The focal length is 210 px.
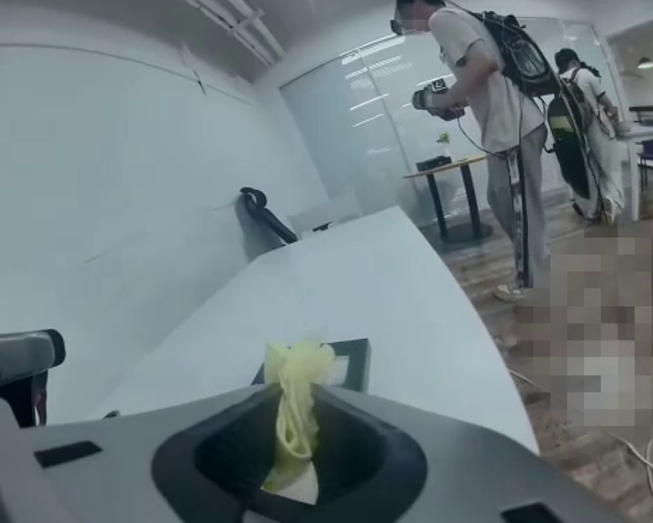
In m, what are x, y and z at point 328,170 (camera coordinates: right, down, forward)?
(0.040, -1.108, 2.519)

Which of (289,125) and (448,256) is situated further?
(289,125)

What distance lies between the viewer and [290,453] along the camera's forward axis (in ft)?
0.248

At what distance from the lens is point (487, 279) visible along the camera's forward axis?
1298mm

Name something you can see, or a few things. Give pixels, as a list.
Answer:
- yellow cloth (297,388)

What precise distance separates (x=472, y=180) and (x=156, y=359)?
2.341 metres

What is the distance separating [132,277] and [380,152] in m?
2.593

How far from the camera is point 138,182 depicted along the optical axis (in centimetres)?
67.7

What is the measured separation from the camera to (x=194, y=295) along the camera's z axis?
0.806m

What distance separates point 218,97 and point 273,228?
1290 mm

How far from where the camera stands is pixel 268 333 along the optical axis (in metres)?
0.287

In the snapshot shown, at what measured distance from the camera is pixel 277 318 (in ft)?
1.050

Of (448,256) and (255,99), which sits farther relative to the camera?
(255,99)

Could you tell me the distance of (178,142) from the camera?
93.5 cm

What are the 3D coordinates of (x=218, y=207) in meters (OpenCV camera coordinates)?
(-0.611, -0.323, 1.118)

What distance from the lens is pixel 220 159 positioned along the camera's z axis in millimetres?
1245

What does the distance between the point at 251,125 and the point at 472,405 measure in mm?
2363

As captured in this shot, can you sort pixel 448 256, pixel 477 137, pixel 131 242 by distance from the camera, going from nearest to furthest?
pixel 131 242, pixel 448 256, pixel 477 137
